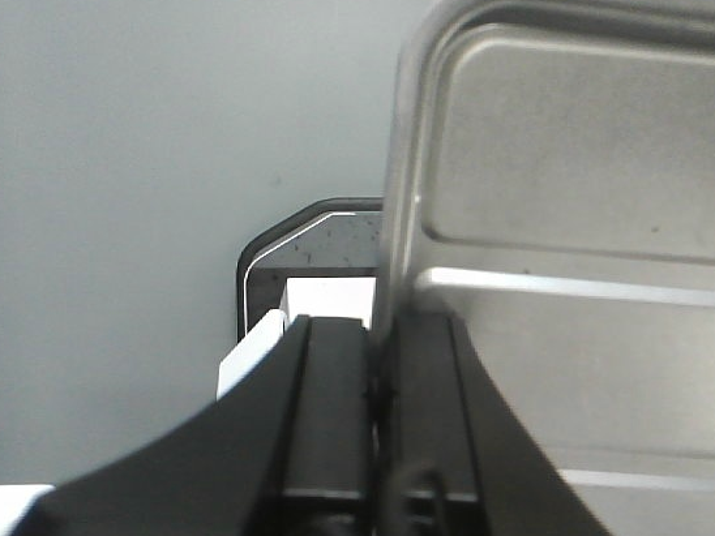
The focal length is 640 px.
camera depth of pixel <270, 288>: 42.8 in
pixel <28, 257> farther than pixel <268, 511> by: 35.7 in
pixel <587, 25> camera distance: 4.4 in
